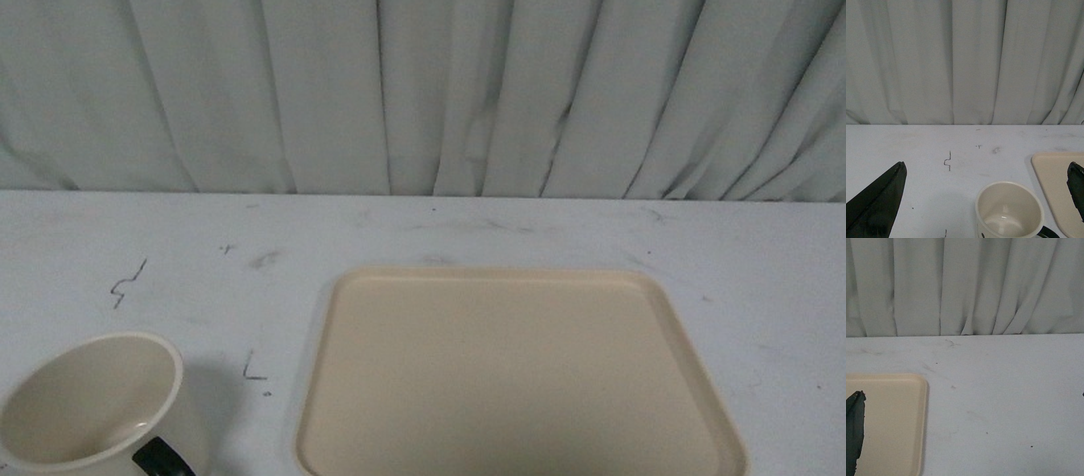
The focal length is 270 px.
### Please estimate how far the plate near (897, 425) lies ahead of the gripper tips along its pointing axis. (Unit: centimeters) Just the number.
20.9

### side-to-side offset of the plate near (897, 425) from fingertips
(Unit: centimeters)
left 7.7

